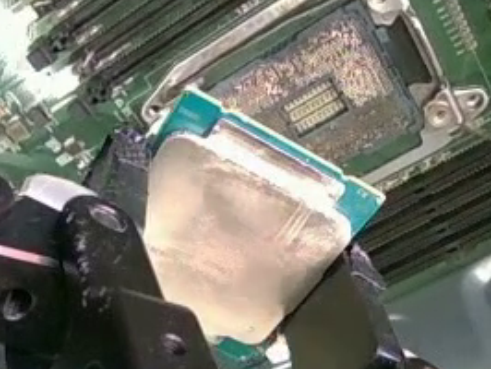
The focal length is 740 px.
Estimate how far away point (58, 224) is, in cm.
11.4
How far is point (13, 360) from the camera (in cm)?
10.9
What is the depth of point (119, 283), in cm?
9.8
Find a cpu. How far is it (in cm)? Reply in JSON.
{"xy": [244, 229], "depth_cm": 14.4}
